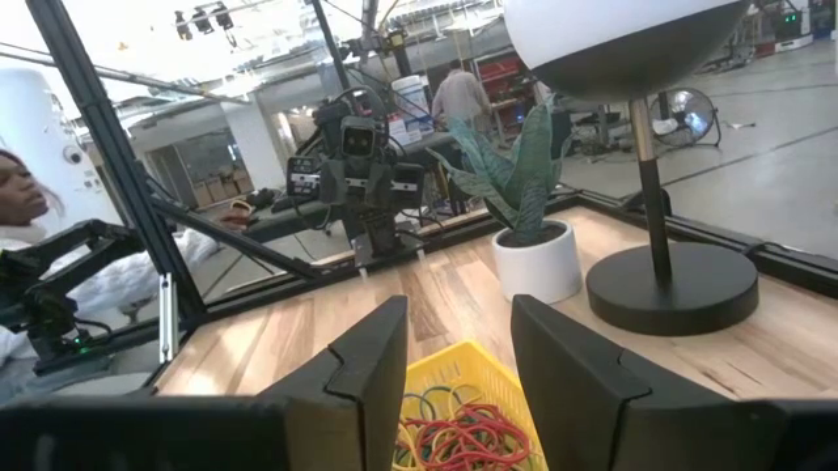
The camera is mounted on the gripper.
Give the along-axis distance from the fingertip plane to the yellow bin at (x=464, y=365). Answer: 201 mm
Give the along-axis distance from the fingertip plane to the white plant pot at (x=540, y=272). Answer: 343 mm
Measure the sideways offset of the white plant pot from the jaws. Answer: Right 123 mm
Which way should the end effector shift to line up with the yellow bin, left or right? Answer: Right
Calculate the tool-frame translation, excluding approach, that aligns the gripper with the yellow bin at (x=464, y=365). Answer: Right 25 mm, then down 169 mm
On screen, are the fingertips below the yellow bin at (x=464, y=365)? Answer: No
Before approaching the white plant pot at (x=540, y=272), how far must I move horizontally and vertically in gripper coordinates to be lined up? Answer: Right 123 mm, then down 149 mm
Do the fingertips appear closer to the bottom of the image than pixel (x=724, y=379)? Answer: No
